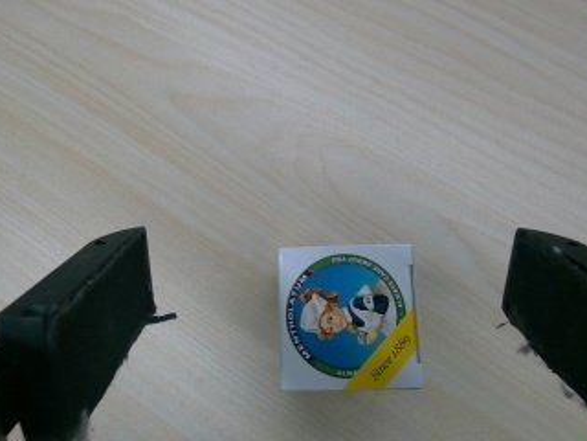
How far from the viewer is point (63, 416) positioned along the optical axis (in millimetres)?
63

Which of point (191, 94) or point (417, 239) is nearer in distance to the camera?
point (417, 239)

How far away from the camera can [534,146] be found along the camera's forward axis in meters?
0.205

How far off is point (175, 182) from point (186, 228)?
0.025 metres

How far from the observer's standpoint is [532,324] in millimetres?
85

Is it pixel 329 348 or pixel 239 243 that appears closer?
pixel 329 348

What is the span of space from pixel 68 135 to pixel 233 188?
0.313 feet

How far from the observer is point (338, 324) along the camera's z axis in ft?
0.404

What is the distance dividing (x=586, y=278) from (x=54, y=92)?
0.250m

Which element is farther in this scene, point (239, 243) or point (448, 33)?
point (448, 33)

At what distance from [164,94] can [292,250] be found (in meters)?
0.137

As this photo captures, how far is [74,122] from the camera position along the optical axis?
0.214 meters

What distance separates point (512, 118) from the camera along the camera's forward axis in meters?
0.209

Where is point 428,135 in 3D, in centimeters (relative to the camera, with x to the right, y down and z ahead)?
(7.0, -4.4, 20.8)

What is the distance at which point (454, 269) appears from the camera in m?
0.192

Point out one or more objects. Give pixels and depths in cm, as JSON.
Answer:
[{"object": "small white box", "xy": [349, 316], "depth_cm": 12.4}, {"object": "wooden table", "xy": [288, 111], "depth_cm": 21.2}]

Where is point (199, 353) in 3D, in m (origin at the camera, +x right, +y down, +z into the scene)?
(-0.044, 0.062, 0.186)

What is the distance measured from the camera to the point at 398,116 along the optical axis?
0.210 m
